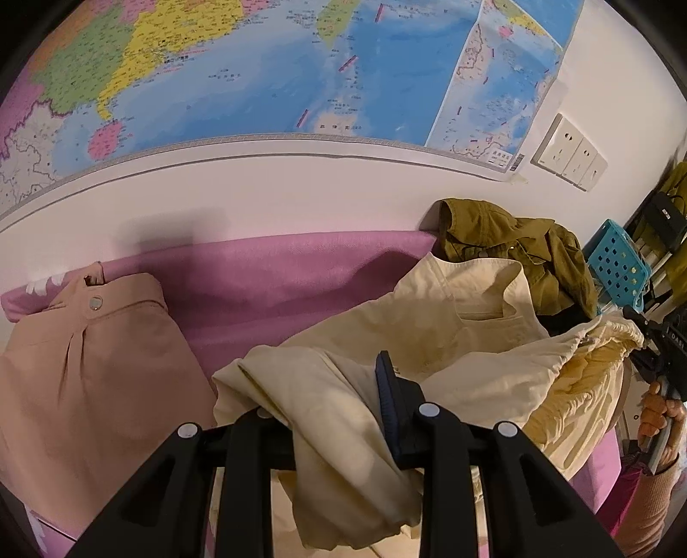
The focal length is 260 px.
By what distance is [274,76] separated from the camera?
0.469 feet

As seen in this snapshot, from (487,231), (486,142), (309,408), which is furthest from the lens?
(487,231)

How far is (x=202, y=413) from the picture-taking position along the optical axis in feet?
0.566

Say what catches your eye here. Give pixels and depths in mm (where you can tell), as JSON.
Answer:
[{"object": "folded tan garment", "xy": [86, 378]}, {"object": "cream garment", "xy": [464, 326], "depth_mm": 267}, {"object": "pink bed cover", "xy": [275, 275], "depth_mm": 284}]

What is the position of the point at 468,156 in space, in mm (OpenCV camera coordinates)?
(146, -157, 252)

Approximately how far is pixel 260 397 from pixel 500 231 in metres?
0.334

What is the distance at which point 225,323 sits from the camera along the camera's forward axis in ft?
0.850

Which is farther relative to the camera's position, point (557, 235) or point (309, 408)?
point (557, 235)

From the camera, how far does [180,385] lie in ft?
0.577

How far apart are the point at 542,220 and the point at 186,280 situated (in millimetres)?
472

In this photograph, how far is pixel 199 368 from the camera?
194 millimetres

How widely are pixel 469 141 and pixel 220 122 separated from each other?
249 mm

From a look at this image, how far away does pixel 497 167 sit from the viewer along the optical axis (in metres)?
0.271

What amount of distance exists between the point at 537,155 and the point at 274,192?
355 mm

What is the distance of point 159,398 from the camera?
0.162 metres

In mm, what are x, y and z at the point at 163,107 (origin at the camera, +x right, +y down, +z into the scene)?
(-135, -141, 129)

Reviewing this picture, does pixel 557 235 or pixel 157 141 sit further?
pixel 557 235

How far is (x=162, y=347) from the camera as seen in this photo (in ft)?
0.609
